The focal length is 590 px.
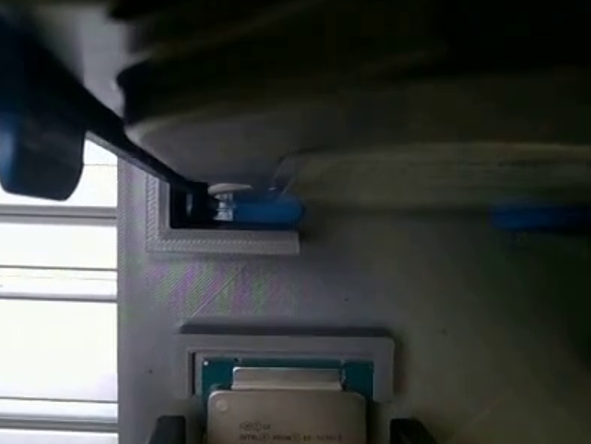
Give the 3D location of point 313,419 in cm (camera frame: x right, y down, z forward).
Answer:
(0.5, 5.0, 14.9)

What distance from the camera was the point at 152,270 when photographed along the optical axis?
15.8cm

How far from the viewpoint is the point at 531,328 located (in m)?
0.17

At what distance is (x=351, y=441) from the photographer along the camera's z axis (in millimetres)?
150

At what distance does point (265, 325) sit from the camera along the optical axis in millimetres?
160

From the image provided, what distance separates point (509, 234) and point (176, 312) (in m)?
0.09

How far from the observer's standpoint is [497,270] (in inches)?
6.54

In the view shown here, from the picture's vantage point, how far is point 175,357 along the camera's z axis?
0.495 ft

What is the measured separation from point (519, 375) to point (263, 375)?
0.237 feet

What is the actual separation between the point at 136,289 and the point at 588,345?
4.95 inches

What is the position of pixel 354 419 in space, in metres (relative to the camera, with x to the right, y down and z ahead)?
(0.015, 0.050, 0.150)

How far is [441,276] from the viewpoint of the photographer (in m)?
0.17

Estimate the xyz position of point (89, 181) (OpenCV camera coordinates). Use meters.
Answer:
(-0.058, -0.011, 0.163)

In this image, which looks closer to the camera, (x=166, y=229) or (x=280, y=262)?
(x=166, y=229)

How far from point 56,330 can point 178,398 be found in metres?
0.04

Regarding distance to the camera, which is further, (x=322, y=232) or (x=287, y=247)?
(x=322, y=232)

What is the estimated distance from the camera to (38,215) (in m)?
0.16

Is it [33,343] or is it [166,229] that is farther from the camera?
[33,343]

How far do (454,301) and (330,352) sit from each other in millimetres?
38

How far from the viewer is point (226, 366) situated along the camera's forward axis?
151mm
